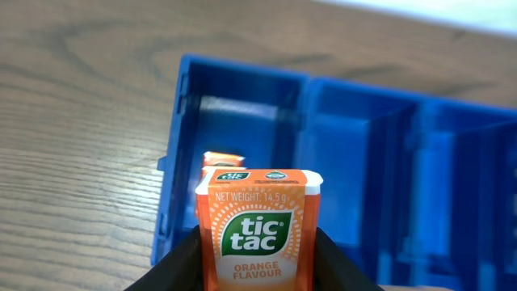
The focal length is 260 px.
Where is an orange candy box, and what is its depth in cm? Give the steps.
Position in the image: (260, 211)
Opposite edges: (200, 228), (315, 231)
Size in the image = √((315 - 200)² + (231 - 228)²) = 115 px
Physical size ≈ 3.5 cm
Depth = focal length × physical size / size in the image = 260 × 3.5 / 115 = 7.9 cm
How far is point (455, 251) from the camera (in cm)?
26.3
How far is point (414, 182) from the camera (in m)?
0.217
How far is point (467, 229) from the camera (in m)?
0.255
